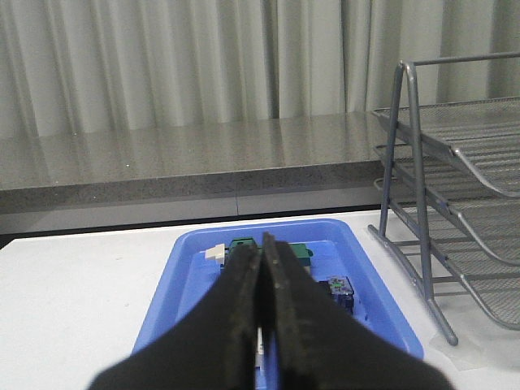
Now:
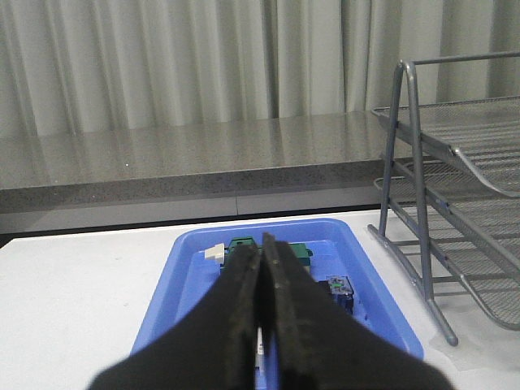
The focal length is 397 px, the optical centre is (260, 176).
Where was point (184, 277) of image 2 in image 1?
[184, 277]
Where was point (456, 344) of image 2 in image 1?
[456, 344]
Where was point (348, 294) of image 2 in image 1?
[348, 294]
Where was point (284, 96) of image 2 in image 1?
[285, 96]
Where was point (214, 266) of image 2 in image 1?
[214, 267]
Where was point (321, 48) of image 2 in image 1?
[321, 48]
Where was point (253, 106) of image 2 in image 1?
[253, 107]
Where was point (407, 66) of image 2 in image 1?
[407, 66]
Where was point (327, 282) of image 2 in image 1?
[327, 282]
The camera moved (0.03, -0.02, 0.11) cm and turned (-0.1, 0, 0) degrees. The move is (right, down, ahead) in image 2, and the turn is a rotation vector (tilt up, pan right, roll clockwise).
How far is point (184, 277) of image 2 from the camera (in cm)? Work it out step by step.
Same point in image 1: (184, 277)
Lens distortion: small
Corrected for the turn = (184, 277) rotated by (0.1, 0, 0) degrees = (184, 276)
Shift in y = 276 - 277 = -1 px, too small to triangulate
Depth by eye ≈ 54.2 cm
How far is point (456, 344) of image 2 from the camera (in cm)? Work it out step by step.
Same point in image 1: (456, 344)
Lens distortion: small
Corrected for the turn = (456, 344) rotated by (0.1, 0, 0) degrees = (456, 343)
Shift in y = 343 - 344 = -1 px, too small to triangulate
Depth by eye ≈ 38.3 cm
